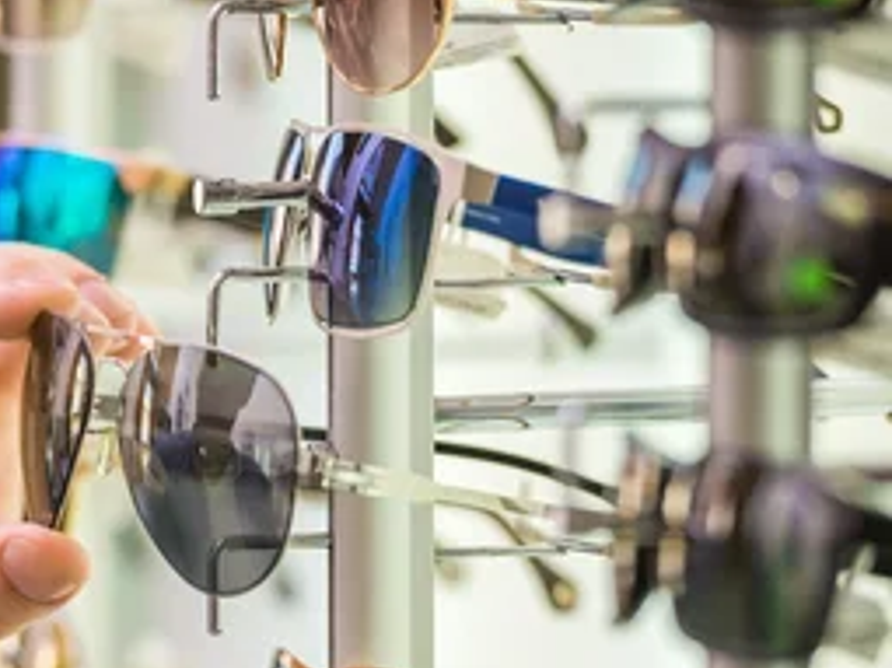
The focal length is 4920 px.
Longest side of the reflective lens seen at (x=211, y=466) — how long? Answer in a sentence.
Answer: Lengthwise, the reflective lens seen at (x=211, y=466) comes in at around 5.5 cm.
